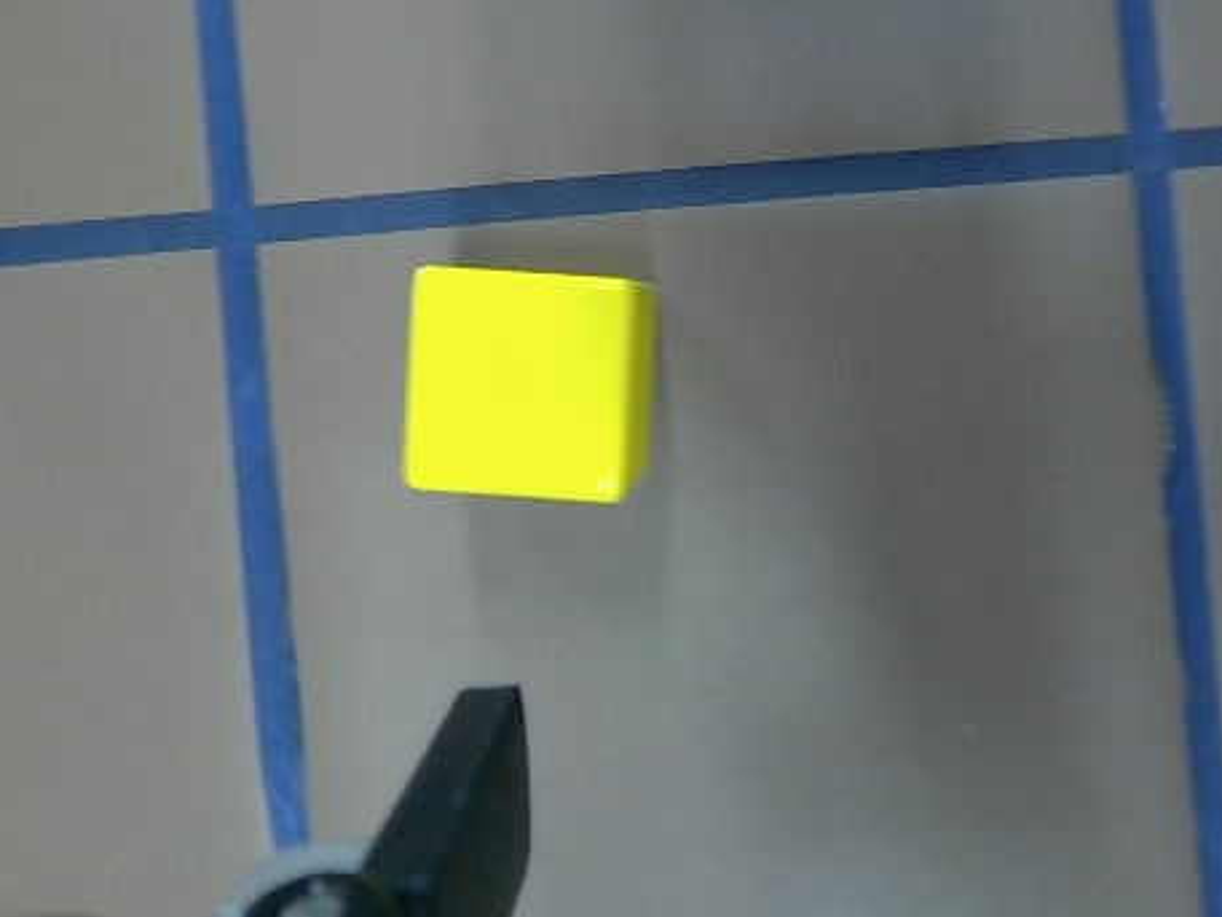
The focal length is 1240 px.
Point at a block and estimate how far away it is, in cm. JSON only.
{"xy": [526, 387], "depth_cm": 27.2}
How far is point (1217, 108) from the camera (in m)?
0.318
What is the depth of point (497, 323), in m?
0.273
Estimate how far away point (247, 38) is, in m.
0.321
